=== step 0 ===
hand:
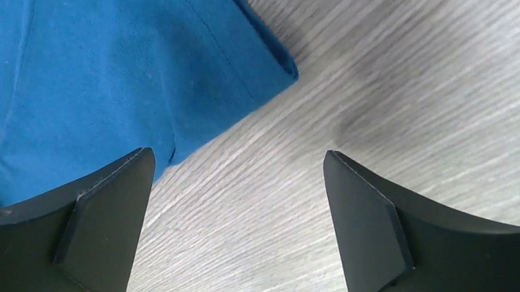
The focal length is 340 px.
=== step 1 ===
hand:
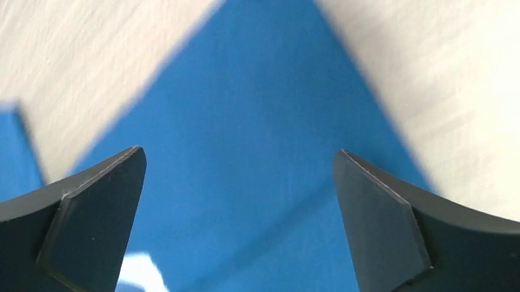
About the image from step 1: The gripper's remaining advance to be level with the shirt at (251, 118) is 8.2 cm.
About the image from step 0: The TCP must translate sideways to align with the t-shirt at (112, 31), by 6.9 cm to the left.
